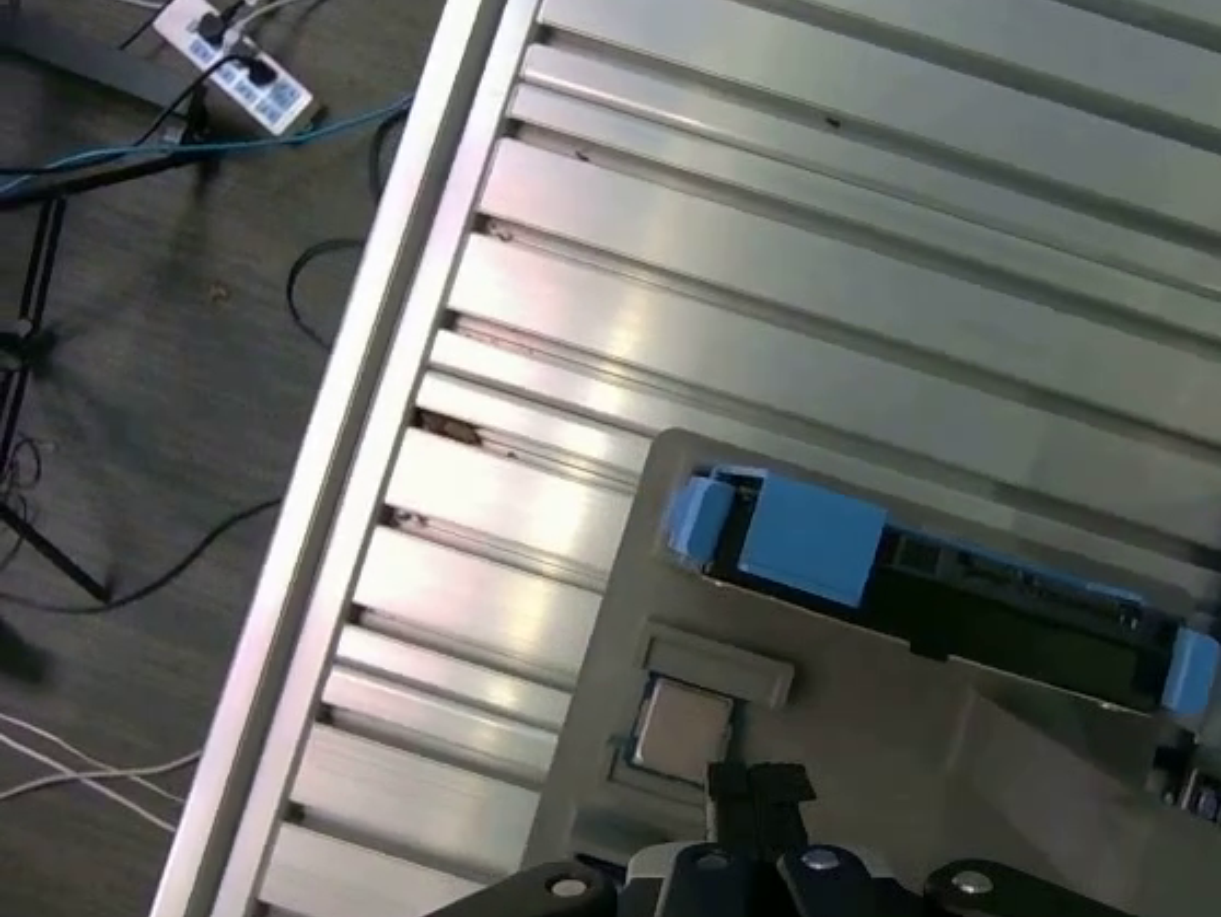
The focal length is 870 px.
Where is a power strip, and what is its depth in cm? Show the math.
Pixel: (278, 103)
Edge pixels: (169, 7), (304, 125)
Size in pixels = √((304 − 169)² + (125 − 7)²) = 179 px
Real size ≈ 24.5 cm
Depth = focal length × real size ÷ size in pixels = 870 × 24.5 ÷ 179 = 119.1 cm
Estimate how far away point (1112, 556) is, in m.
0.34
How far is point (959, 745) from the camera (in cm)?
32.5
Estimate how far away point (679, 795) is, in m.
0.32
